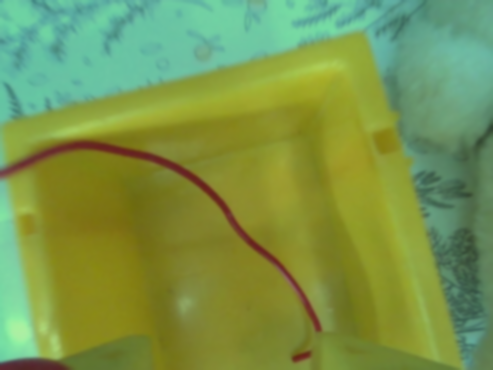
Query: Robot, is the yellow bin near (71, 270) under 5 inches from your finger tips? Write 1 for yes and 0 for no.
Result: 1
